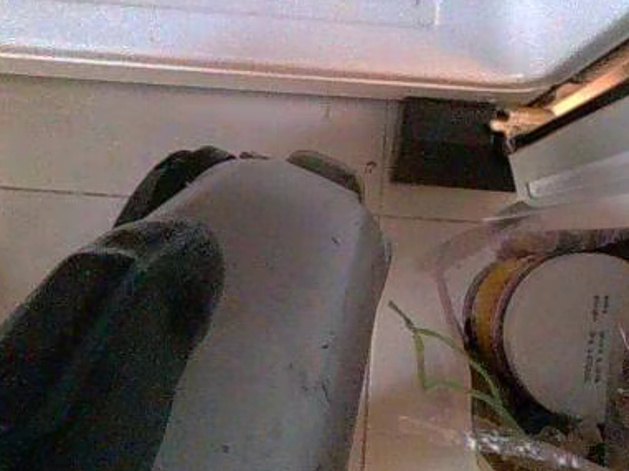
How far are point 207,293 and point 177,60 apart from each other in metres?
0.394

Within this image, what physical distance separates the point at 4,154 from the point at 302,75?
0.882 ft

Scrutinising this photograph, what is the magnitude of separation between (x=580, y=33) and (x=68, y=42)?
0.333 metres

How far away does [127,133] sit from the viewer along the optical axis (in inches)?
21.67

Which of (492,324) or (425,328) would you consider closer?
(492,324)

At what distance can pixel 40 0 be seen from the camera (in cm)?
45.4

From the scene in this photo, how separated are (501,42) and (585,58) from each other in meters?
0.092

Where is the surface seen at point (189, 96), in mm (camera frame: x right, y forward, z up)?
(-99, 538, 111)

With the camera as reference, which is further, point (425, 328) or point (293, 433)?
point (425, 328)

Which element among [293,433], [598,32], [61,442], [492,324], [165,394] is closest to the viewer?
[61,442]

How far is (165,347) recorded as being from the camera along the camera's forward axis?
0.087 m

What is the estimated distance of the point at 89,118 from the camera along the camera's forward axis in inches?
21.69

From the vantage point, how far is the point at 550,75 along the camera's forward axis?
0.408m

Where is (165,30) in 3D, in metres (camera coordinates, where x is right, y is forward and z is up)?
(-0.100, 0.456, 0.139)

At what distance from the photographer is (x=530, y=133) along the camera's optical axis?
45.7cm

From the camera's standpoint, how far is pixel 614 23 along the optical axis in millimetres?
302

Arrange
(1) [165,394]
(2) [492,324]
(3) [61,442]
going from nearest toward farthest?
(3) [61,442], (1) [165,394], (2) [492,324]

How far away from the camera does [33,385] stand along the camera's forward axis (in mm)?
64

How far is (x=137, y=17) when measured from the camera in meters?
0.455

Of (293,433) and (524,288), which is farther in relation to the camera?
(524,288)

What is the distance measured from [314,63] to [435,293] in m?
0.227

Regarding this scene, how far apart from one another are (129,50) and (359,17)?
6.23 inches

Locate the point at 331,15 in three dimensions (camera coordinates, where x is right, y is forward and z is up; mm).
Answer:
(11, 447, 149)
